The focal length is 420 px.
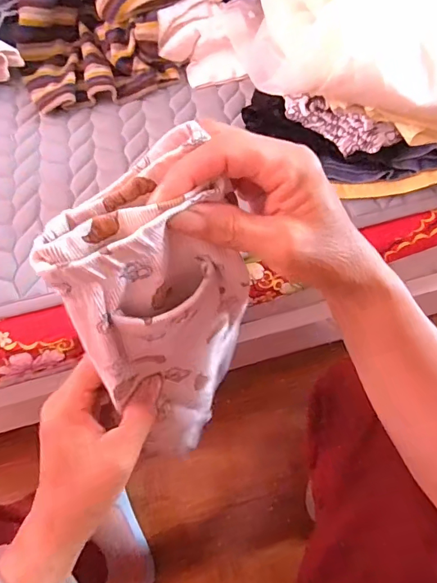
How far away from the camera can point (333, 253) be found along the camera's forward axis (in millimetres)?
215

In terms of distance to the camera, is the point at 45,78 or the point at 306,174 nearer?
the point at 306,174

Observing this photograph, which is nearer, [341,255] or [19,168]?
[341,255]

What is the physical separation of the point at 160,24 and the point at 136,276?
427 mm

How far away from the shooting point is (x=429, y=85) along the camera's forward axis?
36.6cm

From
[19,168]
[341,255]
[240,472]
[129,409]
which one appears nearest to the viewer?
[341,255]

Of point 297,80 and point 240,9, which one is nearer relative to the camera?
point 297,80

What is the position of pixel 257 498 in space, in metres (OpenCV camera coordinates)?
(0.079, 0.399, 0.859)

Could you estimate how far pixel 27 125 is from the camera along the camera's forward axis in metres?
0.51

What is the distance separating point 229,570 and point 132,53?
857 mm

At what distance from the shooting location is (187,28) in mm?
501

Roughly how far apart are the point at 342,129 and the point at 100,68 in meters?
0.31

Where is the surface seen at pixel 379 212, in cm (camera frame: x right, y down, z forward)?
(17.2, -8.5, 43.2)

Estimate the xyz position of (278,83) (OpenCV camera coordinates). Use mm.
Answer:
(58, -200, 382)

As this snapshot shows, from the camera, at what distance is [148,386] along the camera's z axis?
0.30 metres

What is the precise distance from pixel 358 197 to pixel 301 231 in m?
0.26

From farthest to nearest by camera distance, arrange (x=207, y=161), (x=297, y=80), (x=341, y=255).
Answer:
(x=297, y=80) → (x=341, y=255) → (x=207, y=161)

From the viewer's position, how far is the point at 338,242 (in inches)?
8.51

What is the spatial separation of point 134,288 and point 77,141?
0.34 metres

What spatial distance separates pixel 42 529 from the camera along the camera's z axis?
0.905ft

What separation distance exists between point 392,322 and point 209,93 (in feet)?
1.27

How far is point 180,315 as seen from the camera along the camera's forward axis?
0.769 ft

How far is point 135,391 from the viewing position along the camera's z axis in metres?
0.30
